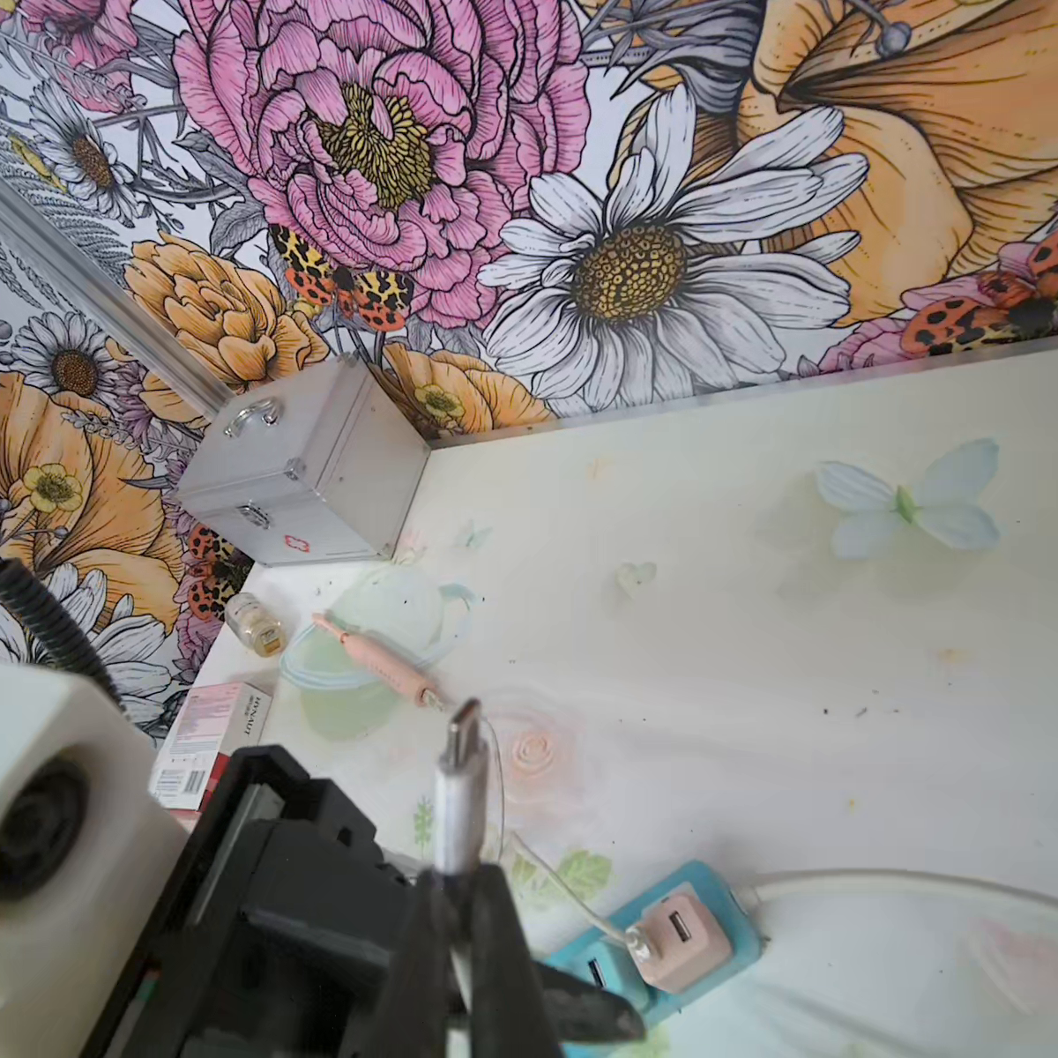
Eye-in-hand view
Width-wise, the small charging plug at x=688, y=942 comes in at 4.5 centimeters.
